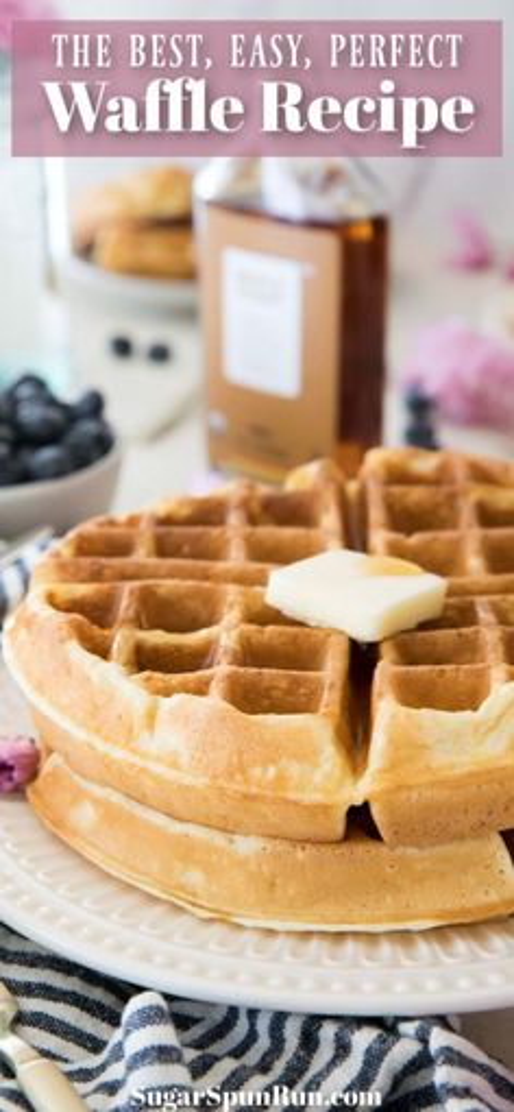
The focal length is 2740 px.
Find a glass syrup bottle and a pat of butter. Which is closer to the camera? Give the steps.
Glass syrup bottle: pixel (292, 310), depth ≈ 88.1 cm
Pat of butter: pixel (358, 594), depth ≈ 67.6 cm
Compare the depths: 67.6 < 88.1
Closer to the camera: pat of butter
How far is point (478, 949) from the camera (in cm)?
62.8
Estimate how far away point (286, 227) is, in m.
0.868
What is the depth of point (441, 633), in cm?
67.0
